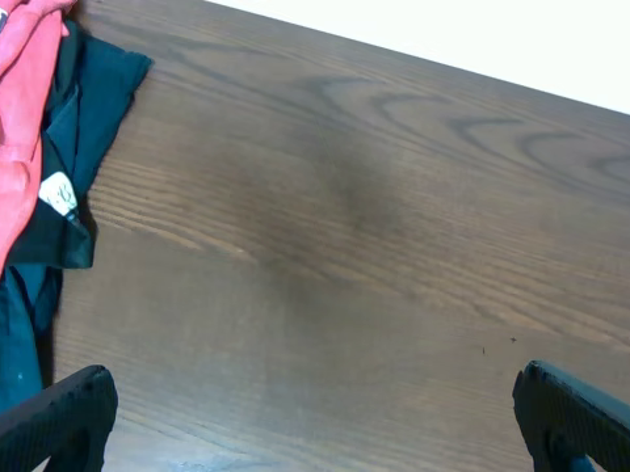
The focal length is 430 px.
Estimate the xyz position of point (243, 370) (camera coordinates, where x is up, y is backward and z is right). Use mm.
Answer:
(-132, -417, -70)

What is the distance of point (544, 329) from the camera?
1.545 feet

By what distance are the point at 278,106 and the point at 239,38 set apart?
4.77 inches

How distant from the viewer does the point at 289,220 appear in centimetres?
48.2

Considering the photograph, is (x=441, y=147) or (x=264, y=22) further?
(x=264, y=22)

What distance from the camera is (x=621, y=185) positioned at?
22.01 inches

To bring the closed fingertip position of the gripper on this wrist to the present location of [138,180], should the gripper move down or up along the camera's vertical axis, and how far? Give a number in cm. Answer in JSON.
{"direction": "up", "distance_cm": 9.6}

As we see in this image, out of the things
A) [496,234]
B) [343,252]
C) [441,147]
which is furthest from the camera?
[441,147]

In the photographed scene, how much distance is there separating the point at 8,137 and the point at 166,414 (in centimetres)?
31.2

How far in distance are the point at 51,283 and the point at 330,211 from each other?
0.956ft

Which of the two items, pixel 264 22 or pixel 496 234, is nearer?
pixel 496 234

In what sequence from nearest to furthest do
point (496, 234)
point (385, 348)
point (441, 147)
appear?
point (385, 348) < point (496, 234) < point (441, 147)

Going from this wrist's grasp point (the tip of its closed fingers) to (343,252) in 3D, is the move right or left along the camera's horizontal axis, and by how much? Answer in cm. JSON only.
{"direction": "right", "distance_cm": 3.2}

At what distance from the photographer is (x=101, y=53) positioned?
1.681 ft

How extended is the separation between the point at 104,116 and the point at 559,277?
0.557 meters

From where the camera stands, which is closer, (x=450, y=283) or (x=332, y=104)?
(x=450, y=283)

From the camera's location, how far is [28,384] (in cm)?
36.7

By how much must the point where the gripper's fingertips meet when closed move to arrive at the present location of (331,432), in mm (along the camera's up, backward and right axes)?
(-154, -311, 16)

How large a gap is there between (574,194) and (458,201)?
0.161 meters

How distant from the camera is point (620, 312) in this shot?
1.609ft

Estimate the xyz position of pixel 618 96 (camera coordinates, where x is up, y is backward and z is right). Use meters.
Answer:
(0.196, -0.591, 0.427)

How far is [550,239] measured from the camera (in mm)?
516

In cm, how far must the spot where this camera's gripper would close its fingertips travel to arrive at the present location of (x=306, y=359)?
34.5

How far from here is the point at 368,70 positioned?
578 mm

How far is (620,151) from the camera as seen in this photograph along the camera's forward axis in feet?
1.905

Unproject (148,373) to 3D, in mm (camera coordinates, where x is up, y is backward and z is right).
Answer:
(-131, -405, -158)

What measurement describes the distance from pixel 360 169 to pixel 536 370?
444 mm
